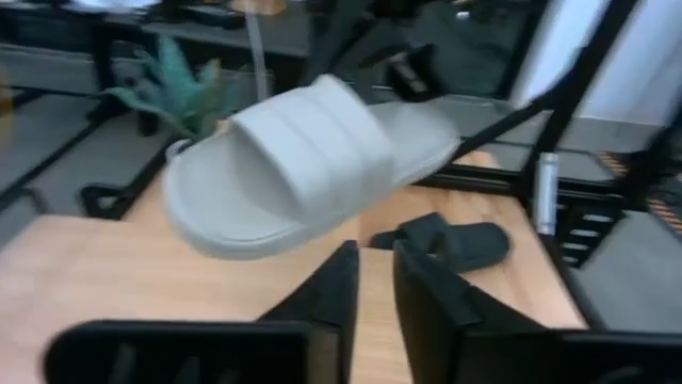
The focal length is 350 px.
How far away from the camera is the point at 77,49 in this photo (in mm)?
2938

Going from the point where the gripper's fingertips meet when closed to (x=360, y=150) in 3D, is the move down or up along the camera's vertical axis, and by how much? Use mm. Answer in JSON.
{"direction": "up", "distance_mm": 47}

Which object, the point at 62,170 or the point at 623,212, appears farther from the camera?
the point at 62,170

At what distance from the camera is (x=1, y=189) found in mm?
1733

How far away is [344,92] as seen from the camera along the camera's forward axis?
0.754 feet

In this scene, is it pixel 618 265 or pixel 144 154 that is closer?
pixel 618 265

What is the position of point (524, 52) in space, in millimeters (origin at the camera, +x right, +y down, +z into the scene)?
(1550, -1224, 2936)

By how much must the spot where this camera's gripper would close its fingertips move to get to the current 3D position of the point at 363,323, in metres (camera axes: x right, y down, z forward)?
(0.007, 0.089, 0.182)

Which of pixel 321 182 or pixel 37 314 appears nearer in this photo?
pixel 321 182

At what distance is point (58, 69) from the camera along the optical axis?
9.335 ft

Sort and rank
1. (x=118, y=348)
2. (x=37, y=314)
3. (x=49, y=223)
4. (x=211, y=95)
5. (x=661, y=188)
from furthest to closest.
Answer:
(x=661, y=188), (x=211, y=95), (x=49, y=223), (x=37, y=314), (x=118, y=348)

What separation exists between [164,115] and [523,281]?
0.605m

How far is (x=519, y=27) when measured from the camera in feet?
9.379

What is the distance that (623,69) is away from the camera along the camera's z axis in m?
2.658

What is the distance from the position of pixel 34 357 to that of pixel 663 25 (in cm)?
357.7

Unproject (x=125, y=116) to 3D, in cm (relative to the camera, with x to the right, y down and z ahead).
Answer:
(-155.2, -55.7, 242.5)

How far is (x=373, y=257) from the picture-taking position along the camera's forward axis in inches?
13.89

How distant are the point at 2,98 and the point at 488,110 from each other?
3730 millimetres

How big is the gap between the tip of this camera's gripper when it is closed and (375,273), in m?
0.235

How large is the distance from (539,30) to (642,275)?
2.100 m

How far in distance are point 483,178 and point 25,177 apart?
2.264 m

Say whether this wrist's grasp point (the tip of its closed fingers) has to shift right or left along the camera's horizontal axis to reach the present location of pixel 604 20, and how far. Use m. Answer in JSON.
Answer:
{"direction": "right", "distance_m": 0.378}

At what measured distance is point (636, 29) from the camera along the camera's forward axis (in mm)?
2510

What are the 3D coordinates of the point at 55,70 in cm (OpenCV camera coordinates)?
(-238.3, -102.9, 282.2)

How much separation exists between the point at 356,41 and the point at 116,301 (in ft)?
0.922

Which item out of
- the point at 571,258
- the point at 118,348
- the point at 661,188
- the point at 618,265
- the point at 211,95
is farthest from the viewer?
the point at 618,265

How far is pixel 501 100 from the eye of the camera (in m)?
3.193
